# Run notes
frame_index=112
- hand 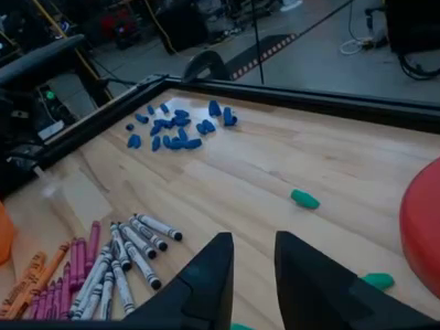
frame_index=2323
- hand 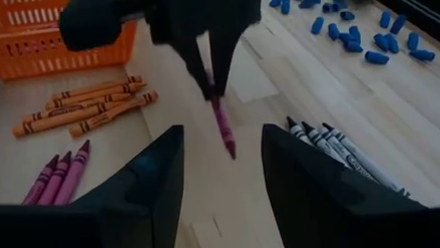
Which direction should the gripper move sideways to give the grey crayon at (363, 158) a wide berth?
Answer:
left
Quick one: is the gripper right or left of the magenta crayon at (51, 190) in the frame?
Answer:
right
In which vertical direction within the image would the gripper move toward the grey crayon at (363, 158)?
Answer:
down
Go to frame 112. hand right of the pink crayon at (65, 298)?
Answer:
yes
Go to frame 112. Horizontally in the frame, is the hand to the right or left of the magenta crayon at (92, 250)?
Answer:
right
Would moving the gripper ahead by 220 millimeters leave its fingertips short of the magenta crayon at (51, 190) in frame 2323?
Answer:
no
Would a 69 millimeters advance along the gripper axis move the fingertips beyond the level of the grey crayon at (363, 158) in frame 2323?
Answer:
no
